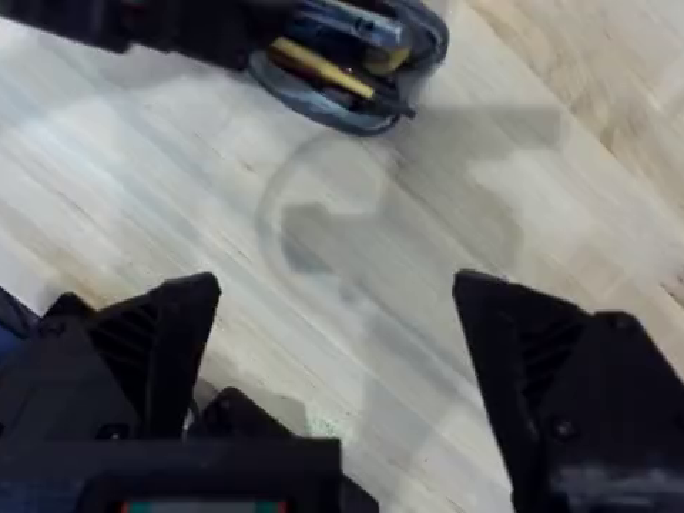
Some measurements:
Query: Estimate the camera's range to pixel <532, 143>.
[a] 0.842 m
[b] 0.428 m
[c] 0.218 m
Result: b
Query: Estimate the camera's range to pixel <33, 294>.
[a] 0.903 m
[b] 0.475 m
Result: b
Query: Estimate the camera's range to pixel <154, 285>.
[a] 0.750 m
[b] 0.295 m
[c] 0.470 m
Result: c
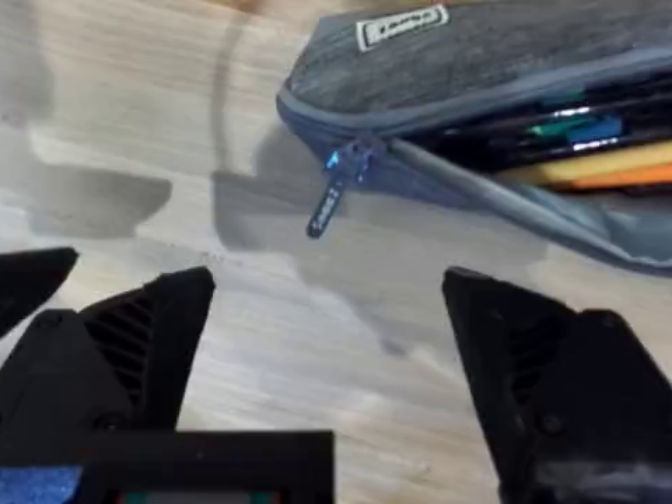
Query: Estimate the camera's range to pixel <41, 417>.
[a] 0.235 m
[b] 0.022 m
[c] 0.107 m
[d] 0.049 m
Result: c
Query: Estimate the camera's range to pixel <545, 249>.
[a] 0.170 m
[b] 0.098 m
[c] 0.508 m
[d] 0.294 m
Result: d
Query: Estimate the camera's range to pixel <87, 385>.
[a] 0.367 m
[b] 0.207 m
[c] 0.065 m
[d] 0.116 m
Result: d
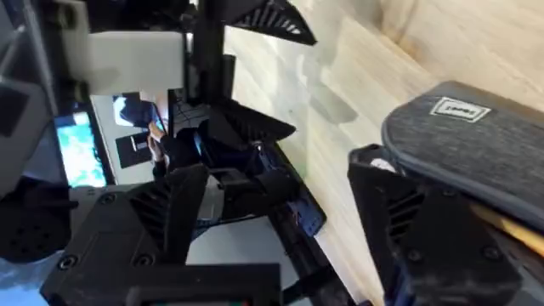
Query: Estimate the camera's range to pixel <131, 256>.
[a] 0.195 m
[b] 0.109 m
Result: b
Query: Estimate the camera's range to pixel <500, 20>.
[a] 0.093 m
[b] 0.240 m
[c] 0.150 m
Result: b
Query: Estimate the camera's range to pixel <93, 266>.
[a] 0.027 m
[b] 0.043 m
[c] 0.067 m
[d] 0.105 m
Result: d
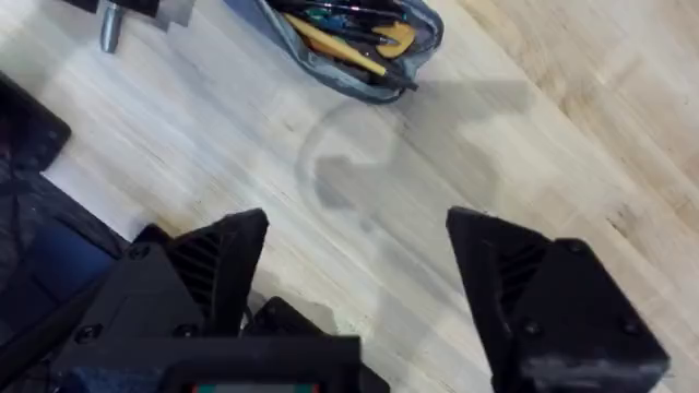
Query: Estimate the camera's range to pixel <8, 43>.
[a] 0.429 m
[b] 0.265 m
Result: a
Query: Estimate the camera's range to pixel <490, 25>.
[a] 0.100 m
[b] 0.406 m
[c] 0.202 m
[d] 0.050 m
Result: b
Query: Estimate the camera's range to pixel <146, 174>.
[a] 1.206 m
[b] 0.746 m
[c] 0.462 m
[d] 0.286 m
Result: c
